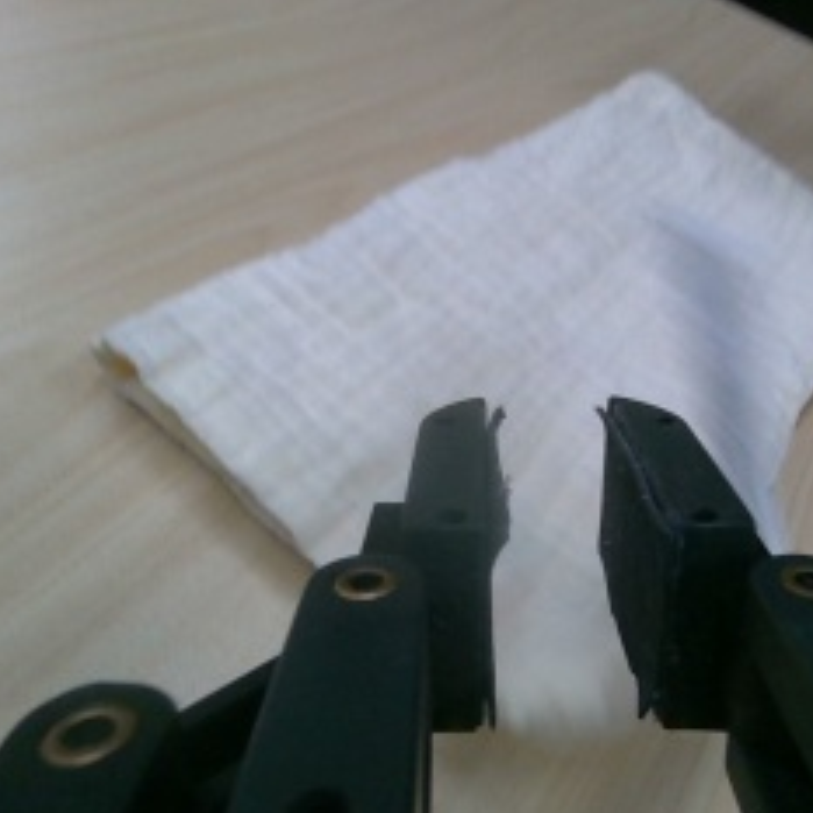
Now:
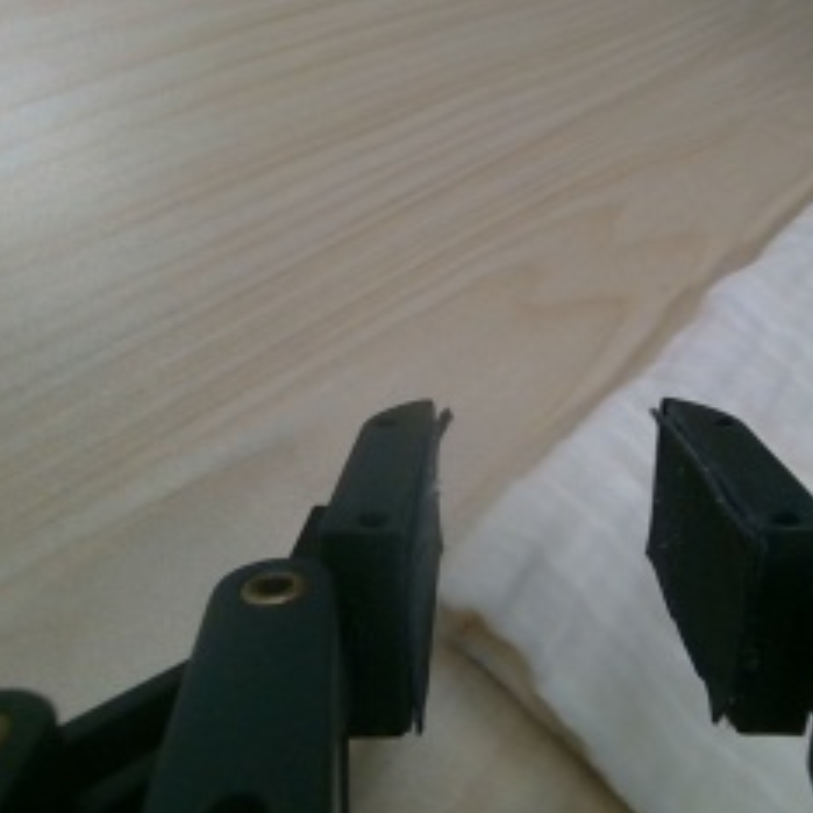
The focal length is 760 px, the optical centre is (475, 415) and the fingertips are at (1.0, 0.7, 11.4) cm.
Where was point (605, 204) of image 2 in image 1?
[341, 184]
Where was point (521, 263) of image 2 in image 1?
[259, 227]
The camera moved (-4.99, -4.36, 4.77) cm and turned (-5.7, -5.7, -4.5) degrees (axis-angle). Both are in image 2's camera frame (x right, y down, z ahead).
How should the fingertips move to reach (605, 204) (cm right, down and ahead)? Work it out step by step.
In image 1: (341, 184)
Lens distortion: small
Without the rotation = (341, 184) rotated by (5.7, 5.7, 4.5) degrees = (436, 95)
Disparity in x = 436 - 605 = -169 px
Pixels from centre = 436 - 475 = -39 px
Depth = (focal length * move right - pixels from centre * move ahead) / disparity = (760 * (-4.99) - (-39) * 4.77) / (-169) = (-3792.4 - (-186.03)) / (-169) = -3606.37 / (-169) = 21.3 cm
Right of the camera = (x - centre x) * depth / focal length = (605 - 475) * 21.3 / 760 = 3.6 cm
Down from the camera = (y - centre y) * depth / focal length = (204 - 415) * 21.3 / 760 = -5.9 cm
Offset = (right, down, depth) - fingertips = (3.6, -5.9, 21.3) - (1.0, 0.7, 11.4) = (2.6, -6.6, 9.9) cm
Is that point where the fingertips would close? no
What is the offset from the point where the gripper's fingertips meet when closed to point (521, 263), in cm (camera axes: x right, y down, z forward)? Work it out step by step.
In image 1: (259, 227)
Lens distortion: small
Without the rotation = (259, 227) rotated by (5.7, 5.7, 4.5) degrees = (352, 136)
Disparity in x = 352 - 521 = -169 px
Pixels from centre = 352 - 475 = -123 px
Depth = (focal length * move right - pixels from centre * move ahead) / disparity = (760 * (-4.99) - (-123) * 4.77) / (-169) = (-3792.4 - (-586.71)) / (-169) = -3205.69 / (-169) = 19.0 cm
Right of the camera = (x - centre x) * depth / focal length = (521 - 475) * 19.0 / 760 = 1.1 cm
Down from the camera = (y - centre y) * depth / focal length = (263 - 415) * 19.0 / 760 = -3.8 cm
Offset = (right, down, depth) - fingertips = (1.1, -3.8, 19.0) - (1.0, 0.7, 11.4) = (0.1, -4.5, 7.6) cm
Is that point where the fingertips would close? no
